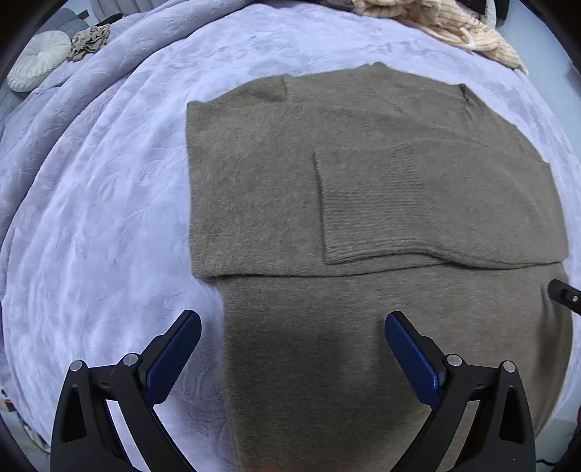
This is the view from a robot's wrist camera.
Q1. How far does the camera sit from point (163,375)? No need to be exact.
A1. approx. 0.07 meters

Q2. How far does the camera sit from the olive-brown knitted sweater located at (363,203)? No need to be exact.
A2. approx. 0.14 meters

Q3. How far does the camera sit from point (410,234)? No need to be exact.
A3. approx. 0.13 meters

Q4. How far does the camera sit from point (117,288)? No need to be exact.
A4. approx. 0.13 meters

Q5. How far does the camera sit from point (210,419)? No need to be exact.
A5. approx. 0.11 meters

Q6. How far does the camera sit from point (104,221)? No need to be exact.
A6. approx. 0.14 meters

